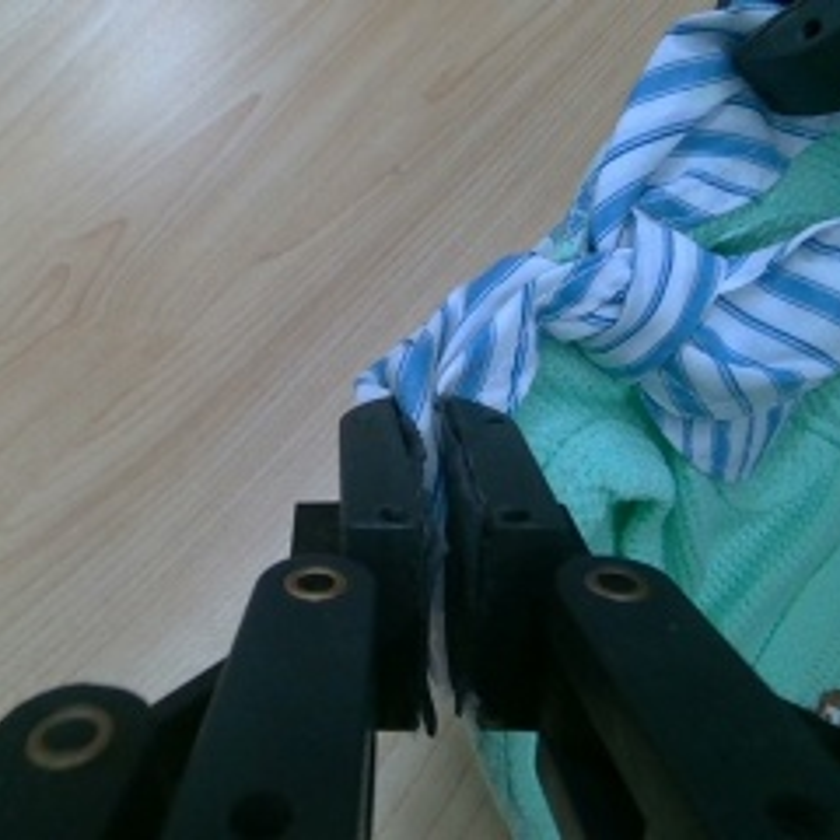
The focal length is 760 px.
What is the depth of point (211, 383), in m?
0.233
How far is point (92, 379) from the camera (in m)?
0.235
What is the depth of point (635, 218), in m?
0.103
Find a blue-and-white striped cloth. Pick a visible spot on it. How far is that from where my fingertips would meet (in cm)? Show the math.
Where the fingertips would meet: pixel (408, 470), depth ~ 11.4 cm
Blue-and-white striped cloth: pixel (722, 327), depth ~ 11.0 cm
Ahead = object depth - fingertip depth = 11.0 - 11.4 = -0.4 cm
Right of the fingertips ~ 4.5 cm
Down from the fingertips ~ -2.1 cm
Distance = sqrt(ahead**2 + right**2 + down**2) = sqrt((-0.4)**2 + 4.5**2 + (-2.1)**2) = 5.0 cm
